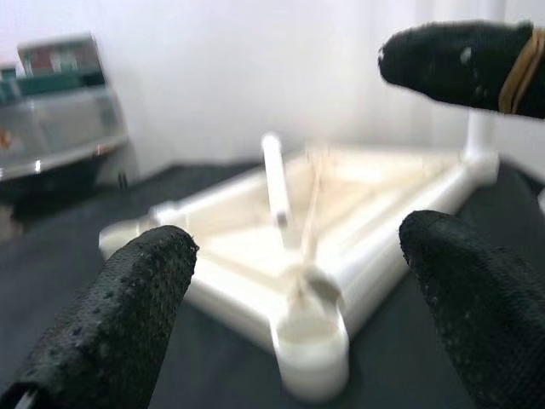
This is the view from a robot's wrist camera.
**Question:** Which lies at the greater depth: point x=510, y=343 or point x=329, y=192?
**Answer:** point x=329, y=192

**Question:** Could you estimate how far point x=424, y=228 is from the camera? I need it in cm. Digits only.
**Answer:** 9.2

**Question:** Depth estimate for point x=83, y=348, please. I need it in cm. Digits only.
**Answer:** 5.5

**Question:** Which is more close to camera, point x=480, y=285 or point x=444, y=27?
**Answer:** point x=480, y=285

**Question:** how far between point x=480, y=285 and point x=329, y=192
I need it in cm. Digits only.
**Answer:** 46.6

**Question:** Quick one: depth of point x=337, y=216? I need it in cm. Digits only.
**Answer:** 46.2

